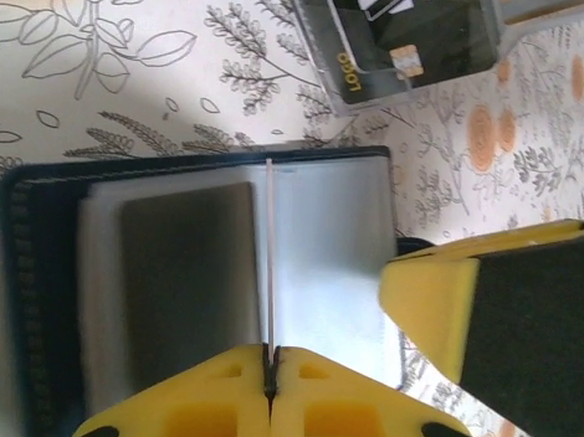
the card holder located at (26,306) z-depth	0.103 metres.
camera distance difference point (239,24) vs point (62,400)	0.041 metres.
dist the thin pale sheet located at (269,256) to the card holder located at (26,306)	0.070 metres.
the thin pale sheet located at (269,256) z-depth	0.151 metres.
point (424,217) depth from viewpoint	0.242 metres.
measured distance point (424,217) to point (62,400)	0.182 metres.
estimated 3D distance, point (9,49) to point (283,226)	0.091 metres.
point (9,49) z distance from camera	0.100 metres.
